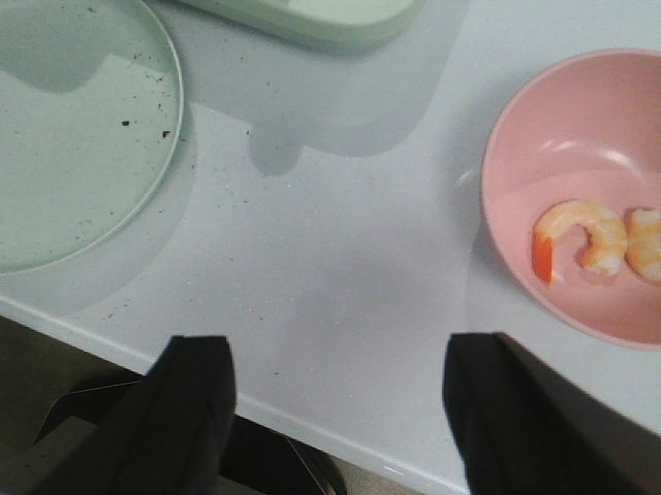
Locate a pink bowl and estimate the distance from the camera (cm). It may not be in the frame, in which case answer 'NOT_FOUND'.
(547, 124), 26.3 centimetres
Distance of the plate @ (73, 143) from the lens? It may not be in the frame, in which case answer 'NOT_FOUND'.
The plate @ (73, 143) lies at roughly 29.5 centimetres from the camera.
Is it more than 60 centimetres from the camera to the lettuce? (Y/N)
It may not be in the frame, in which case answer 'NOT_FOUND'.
NOT_FOUND
